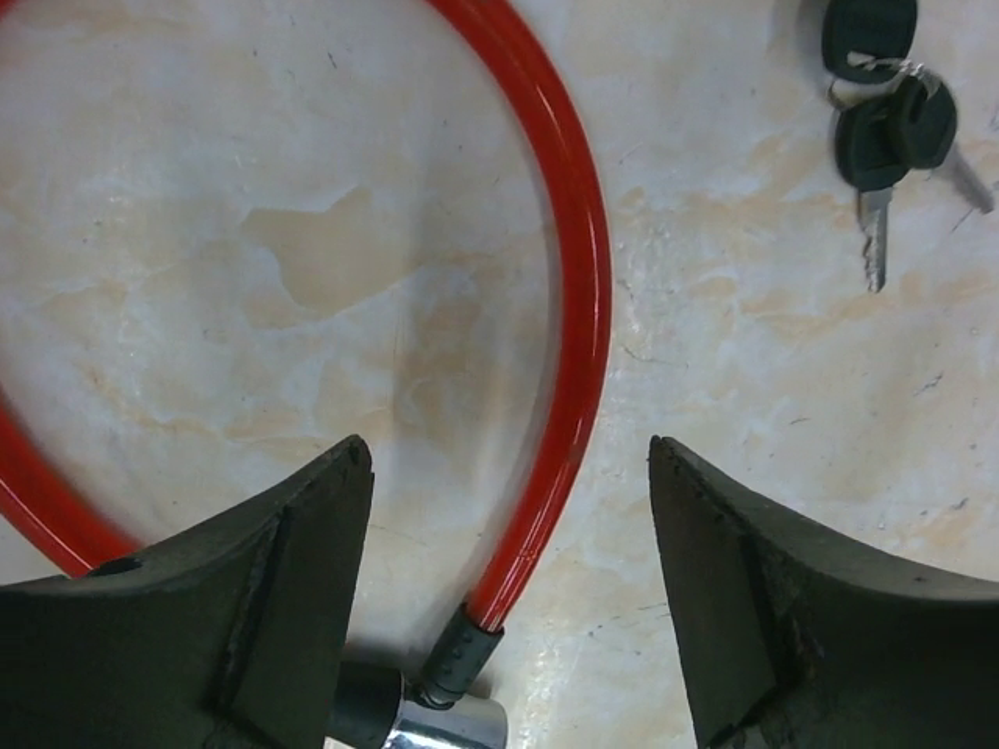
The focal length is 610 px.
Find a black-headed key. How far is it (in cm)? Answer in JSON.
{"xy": [876, 30], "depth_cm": 14.0}
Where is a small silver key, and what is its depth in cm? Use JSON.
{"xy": [876, 202], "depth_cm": 17.1}
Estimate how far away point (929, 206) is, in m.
0.176
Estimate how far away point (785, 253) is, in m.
0.174
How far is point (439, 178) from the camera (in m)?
0.152
